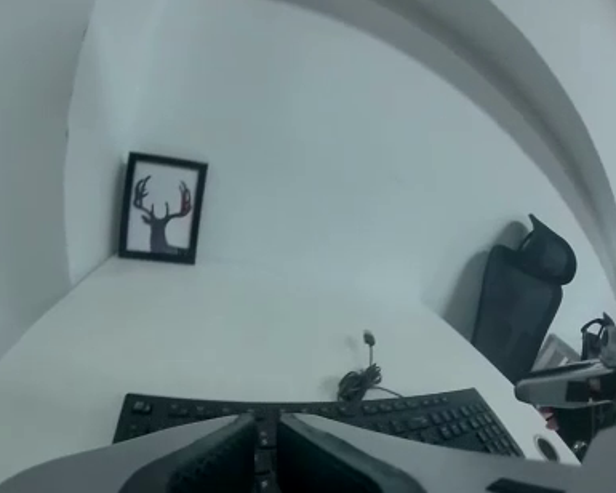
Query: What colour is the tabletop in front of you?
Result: The tabletop is white.
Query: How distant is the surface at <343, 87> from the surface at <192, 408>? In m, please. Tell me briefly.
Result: Best guess: 0.587m.
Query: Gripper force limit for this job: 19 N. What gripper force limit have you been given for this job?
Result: 19 N
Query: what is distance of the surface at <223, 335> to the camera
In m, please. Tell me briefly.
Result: It's 0.271m away.
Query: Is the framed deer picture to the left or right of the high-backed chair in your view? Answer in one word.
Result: Left
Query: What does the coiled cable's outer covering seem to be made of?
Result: It seems to be made of plastic or rubber.
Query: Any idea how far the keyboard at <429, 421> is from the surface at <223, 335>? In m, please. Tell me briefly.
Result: roughly 0.263m
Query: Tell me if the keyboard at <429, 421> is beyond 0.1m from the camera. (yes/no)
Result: Yes.
